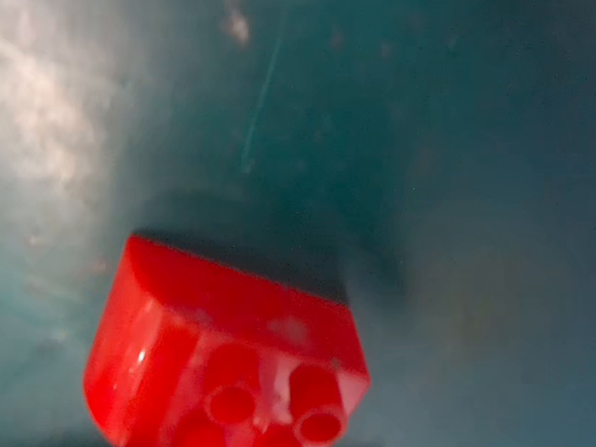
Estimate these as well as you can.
The distance from the camera to the spot at (x=181, y=428) is 9 centimetres.
The spot at (x=407, y=411) is at a depth of 12 centimetres.
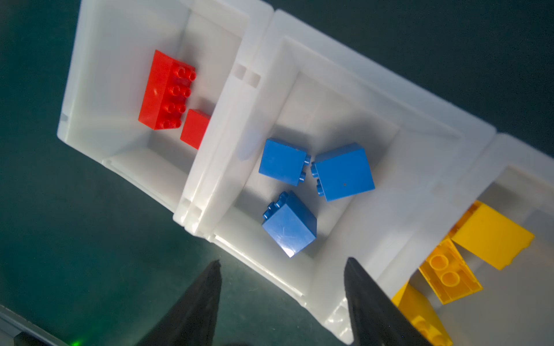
The distance from the camera to the spot at (x=63, y=152) is 26 centimetres.
The spot at (x=191, y=239) is at a depth of 24 centimetres.
